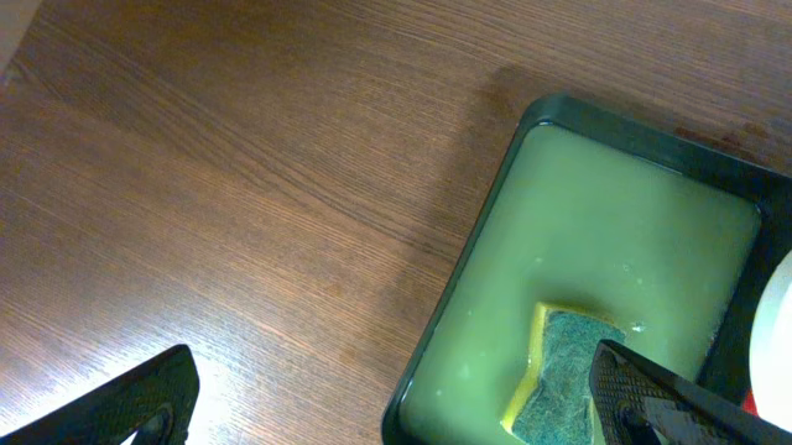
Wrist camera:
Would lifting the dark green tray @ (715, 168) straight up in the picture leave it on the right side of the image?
Yes
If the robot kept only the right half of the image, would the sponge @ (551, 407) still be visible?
Yes
